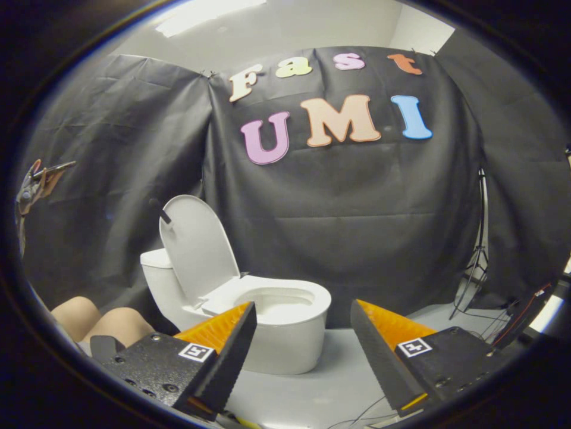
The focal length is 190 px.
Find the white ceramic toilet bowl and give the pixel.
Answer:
(289,333)

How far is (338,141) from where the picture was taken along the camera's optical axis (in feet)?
2.609

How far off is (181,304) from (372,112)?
123.8 centimetres

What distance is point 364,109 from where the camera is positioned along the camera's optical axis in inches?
28.28

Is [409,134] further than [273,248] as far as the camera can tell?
No

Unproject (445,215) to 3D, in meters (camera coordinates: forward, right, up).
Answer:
(0.650, 0.724, 0.001)

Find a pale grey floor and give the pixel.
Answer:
[336, 381]

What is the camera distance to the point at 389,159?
719mm

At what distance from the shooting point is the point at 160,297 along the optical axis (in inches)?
21.97

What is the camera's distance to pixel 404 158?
2.272ft

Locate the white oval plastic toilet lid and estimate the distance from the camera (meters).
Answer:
(197,247), 0.687 meters

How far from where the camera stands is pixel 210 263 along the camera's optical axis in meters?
0.730

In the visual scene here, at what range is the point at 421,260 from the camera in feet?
2.300

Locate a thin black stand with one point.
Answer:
(475, 260)

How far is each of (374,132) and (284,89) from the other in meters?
0.584

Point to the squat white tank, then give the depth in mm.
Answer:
[158,274], 551 mm

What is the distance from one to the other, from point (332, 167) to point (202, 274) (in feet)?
2.482

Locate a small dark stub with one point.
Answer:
(160, 210)

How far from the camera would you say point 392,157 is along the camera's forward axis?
2.343 ft

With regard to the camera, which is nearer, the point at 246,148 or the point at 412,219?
the point at 412,219

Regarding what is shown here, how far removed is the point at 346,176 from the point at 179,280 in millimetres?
817

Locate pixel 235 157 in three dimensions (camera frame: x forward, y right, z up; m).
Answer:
(0.990, -0.282, 0.357)
